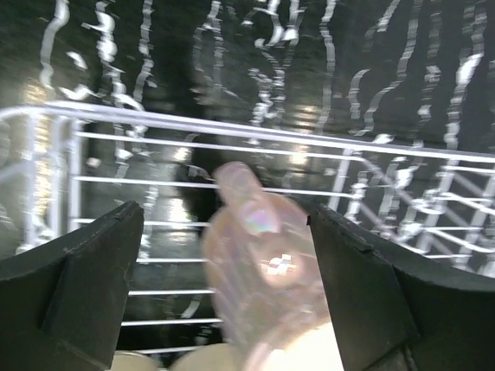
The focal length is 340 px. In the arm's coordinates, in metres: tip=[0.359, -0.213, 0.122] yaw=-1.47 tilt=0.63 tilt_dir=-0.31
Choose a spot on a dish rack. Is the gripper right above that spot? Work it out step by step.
Dish rack: at (437, 201)
Where the gripper would land: (188, 151)
Offset right in the picture ≈ 0.247 m
Offset up in the picture ≈ -0.066 m
Picture right, in the arm's axes = (cos(yaw), sin(yaw)) = (cos(-1.47), sin(-1.47)) = (0.101, -0.995)
Picture up, in the arm's axes = (-sin(yaw), cos(yaw)) = (0.995, 0.101)
Move = offset right · picture right + offset up · picture up = 0.247 · (0.101, -0.995) + (-0.066) · (0.995, 0.101) = (-0.041, -0.252) m
New position = tip + move = (0.359, -0.213) + (-0.041, -0.252) = (0.318, -0.465) m
Length of the move = √((-0.041)² + (-0.252)²) = 0.255 m
Lined up (within 0.02 m)? 0.255 ≥ 0.02, so no
